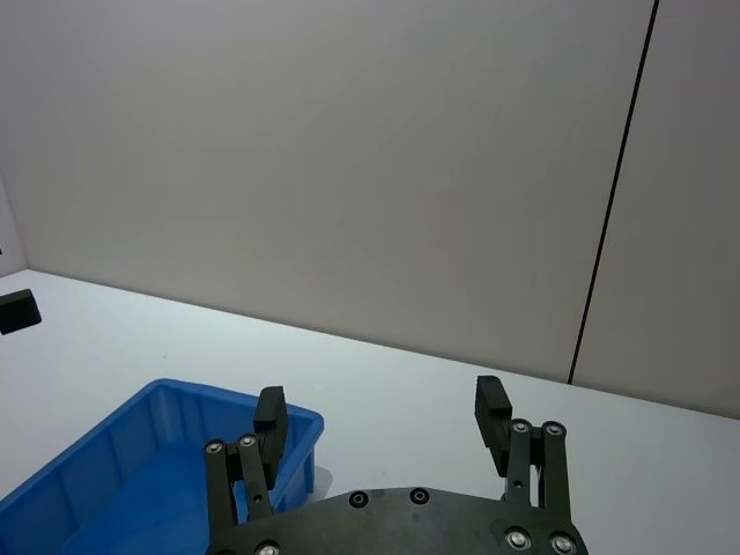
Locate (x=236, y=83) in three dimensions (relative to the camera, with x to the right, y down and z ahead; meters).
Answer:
(-0.167, -0.246, 0.574)

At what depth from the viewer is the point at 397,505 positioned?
10.1 cm

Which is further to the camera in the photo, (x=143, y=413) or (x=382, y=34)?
(x=382, y=34)

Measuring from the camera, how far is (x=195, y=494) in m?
0.40

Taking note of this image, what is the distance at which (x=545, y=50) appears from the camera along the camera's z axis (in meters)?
0.44

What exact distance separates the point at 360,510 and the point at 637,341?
51.3 centimetres

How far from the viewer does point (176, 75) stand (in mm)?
584

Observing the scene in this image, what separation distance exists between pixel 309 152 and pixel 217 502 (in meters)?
0.51

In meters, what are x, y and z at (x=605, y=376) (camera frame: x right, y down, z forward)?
(0.283, 0.118, 0.540)

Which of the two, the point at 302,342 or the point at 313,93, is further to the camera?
the point at 302,342

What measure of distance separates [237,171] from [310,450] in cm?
39.9

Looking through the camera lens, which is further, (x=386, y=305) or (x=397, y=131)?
(x=386, y=305)

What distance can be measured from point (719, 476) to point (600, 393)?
0.424 feet

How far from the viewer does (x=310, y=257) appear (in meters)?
0.62

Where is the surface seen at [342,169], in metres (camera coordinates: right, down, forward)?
(-0.032, -0.135, 0.566)

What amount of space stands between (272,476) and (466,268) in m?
0.45

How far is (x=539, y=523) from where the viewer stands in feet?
0.32

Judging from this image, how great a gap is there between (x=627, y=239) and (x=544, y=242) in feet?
0.27

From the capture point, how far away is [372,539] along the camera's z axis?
0.309 feet

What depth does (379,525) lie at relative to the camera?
0.10 metres

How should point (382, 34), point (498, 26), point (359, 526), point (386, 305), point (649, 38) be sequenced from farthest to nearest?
point (386, 305) > point (382, 34) > point (498, 26) > point (649, 38) > point (359, 526)

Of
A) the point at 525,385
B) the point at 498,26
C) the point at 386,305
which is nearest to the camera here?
the point at 498,26

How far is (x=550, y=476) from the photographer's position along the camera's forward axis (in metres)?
0.13
